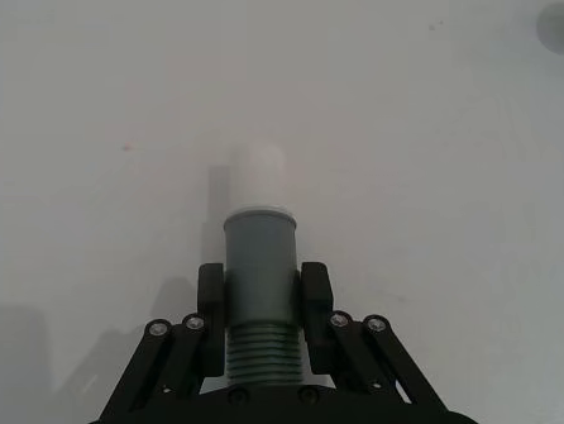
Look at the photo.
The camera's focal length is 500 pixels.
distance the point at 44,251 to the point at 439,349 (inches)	5
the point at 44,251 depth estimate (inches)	6
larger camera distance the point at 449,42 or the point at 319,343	point at 449,42
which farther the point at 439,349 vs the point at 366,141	point at 366,141
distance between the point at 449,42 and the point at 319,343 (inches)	5
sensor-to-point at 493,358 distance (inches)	6
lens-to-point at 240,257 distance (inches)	6
